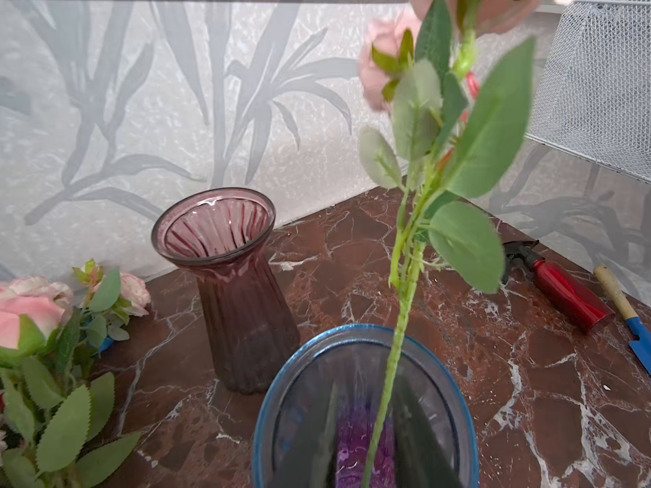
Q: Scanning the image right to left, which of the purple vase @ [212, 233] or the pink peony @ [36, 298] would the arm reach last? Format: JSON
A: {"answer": "the pink peony"}
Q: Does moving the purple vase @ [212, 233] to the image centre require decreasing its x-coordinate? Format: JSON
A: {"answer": "no"}
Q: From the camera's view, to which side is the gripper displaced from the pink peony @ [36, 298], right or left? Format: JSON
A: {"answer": "right"}
